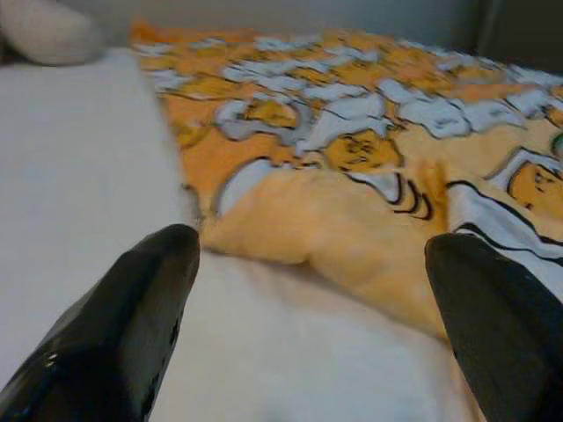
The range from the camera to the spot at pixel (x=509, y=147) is 45.6 cm.
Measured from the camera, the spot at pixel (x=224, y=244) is 31.3 cm away.
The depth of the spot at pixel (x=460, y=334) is 8.7 cm.
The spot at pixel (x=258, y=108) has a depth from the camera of 58.1 cm.
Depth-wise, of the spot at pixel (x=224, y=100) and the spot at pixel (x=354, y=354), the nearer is the spot at pixel (x=354, y=354).
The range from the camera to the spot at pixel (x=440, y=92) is 65.5 cm.
